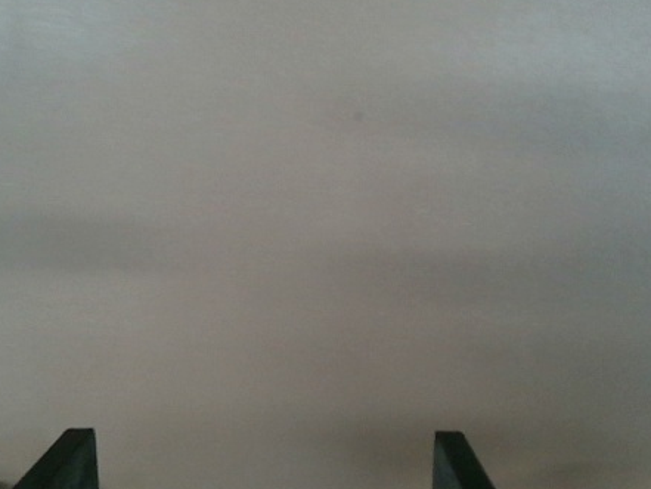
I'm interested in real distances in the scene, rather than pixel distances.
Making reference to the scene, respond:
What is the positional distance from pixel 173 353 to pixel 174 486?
0.345ft

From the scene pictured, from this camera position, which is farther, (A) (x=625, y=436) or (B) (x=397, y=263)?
(A) (x=625, y=436)

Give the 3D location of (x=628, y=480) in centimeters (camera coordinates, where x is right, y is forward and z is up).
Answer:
(22.0, 42.3, -17.2)

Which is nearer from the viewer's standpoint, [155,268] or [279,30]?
[279,30]

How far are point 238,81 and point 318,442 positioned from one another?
242 millimetres

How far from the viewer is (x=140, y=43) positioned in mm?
304

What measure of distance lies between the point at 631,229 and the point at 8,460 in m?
0.435

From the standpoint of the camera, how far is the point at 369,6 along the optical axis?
308 millimetres

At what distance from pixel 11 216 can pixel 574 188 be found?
33.6cm

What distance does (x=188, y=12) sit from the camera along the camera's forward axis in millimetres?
301

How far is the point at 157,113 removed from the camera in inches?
12.43

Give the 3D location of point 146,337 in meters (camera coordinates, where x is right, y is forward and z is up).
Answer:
(-0.113, 0.357, -0.059)

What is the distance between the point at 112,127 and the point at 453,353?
25.3 centimetres

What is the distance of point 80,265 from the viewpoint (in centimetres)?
33.9

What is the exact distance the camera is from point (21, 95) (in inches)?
12.07

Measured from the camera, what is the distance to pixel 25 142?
315 mm

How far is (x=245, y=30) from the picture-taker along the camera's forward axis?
1.005ft

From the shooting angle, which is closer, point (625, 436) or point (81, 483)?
point (81, 483)

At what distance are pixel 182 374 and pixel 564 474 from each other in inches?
11.10

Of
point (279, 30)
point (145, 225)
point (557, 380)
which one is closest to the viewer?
point (279, 30)

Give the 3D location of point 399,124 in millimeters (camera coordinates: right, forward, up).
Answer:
(42, 329, 68)

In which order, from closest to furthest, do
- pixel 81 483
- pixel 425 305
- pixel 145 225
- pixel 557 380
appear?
pixel 81 483
pixel 145 225
pixel 425 305
pixel 557 380

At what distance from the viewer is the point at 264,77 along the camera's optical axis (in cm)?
31.5
